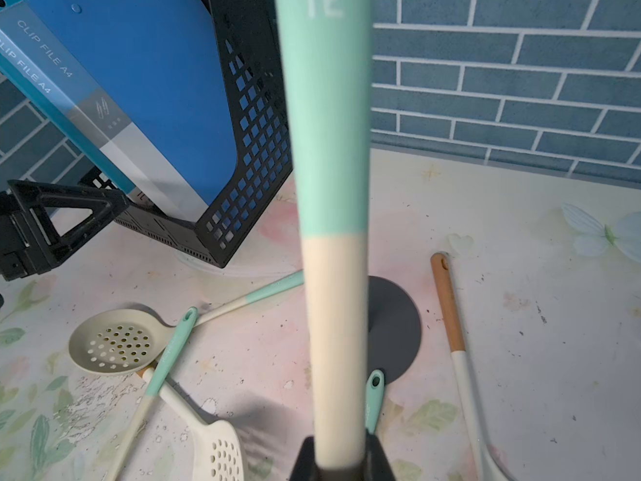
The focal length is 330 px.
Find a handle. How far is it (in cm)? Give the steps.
Location: (439, 260)
Endpoints: (437, 253), (457, 351)
Size in the image = sqrt((457 - 437)**2 + (351 - 253)**2) = 100 px
Physical size ~ 12.1 cm
Depth = focal length * physical size / size in the image = 330 * 12.1 / 100 = 39.9 cm
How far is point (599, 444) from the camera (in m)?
0.324
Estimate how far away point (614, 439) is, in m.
0.325
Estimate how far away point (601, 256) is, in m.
0.427
